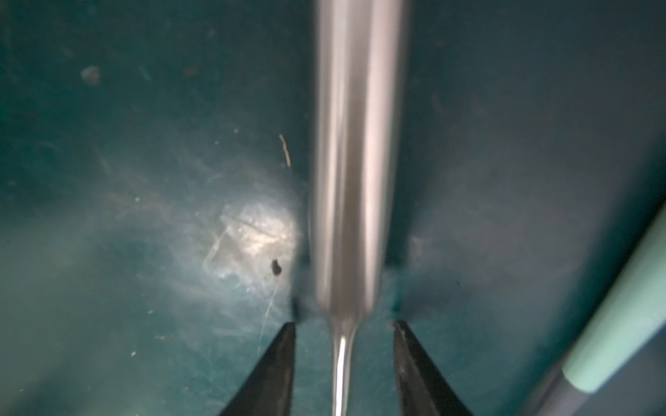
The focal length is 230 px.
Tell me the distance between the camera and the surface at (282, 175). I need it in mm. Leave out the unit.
73
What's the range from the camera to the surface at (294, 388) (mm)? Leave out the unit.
128
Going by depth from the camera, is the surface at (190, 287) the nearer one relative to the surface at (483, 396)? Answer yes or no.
Yes
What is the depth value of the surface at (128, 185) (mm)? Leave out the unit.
76
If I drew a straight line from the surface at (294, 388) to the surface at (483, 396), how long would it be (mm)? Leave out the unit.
102
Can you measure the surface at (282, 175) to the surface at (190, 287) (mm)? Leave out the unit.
64
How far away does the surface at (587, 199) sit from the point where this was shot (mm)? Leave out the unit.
73
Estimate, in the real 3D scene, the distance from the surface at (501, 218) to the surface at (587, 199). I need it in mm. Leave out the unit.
26
